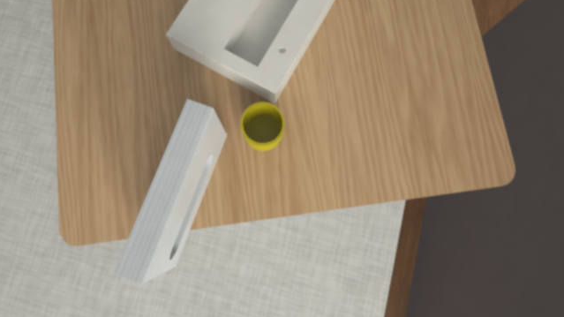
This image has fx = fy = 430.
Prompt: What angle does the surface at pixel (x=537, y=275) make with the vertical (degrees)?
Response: 0°

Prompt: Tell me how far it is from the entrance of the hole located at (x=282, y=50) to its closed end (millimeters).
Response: 3 mm

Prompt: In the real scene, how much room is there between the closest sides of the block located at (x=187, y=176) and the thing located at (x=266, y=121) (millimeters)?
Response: 16 mm

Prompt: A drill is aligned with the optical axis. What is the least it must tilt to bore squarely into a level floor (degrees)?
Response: 8°

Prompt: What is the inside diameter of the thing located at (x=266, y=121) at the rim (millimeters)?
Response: 36 mm

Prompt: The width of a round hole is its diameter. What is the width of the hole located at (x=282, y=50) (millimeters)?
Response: 7 mm

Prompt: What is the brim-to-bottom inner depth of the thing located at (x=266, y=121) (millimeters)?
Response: 34 mm

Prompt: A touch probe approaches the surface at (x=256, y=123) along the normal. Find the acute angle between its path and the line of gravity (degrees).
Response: 1°

